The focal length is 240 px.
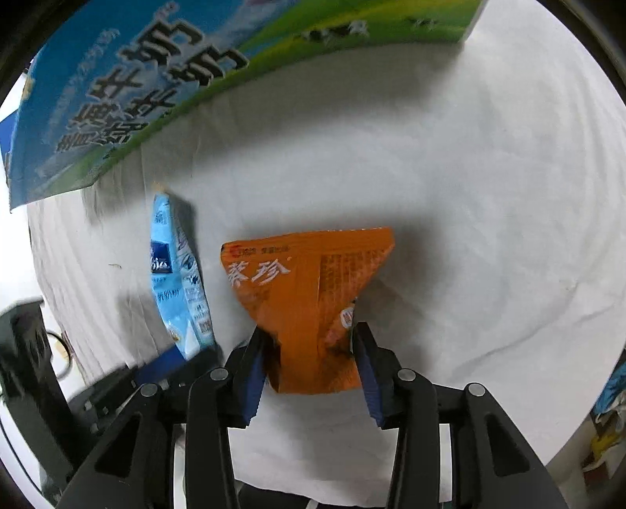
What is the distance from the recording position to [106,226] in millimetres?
180

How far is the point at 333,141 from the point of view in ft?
0.349

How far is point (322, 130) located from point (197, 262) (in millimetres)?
112

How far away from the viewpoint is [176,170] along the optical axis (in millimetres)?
136

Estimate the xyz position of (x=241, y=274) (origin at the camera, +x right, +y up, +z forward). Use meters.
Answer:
(-0.027, -0.008, 0.088)

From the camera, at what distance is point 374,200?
108 millimetres

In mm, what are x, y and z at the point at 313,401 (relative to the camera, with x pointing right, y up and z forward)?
(0, -106, 152)

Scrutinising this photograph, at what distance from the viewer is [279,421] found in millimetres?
170

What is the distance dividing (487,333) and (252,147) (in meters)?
0.165

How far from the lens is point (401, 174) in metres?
0.102

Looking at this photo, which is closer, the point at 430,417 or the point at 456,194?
the point at 430,417

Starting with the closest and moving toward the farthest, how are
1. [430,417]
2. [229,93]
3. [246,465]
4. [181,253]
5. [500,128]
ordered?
1. [430,417]
2. [500,128]
3. [229,93]
4. [181,253]
5. [246,465]

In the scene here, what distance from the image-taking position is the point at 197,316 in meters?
0.151

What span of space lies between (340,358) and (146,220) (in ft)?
0.556

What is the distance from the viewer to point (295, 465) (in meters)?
0.189

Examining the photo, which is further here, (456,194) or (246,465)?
(246,465)

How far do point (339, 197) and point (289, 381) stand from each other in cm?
8.7

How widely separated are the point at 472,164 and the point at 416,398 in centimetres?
10.1

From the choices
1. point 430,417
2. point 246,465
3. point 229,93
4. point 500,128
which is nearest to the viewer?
point 430,417

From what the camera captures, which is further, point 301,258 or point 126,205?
point 126,205

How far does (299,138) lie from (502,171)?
10.3 centimetres

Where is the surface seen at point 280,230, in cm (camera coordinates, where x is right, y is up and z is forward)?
(-1.7, 1.2, 12.5)

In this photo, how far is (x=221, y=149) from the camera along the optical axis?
0.406 ft
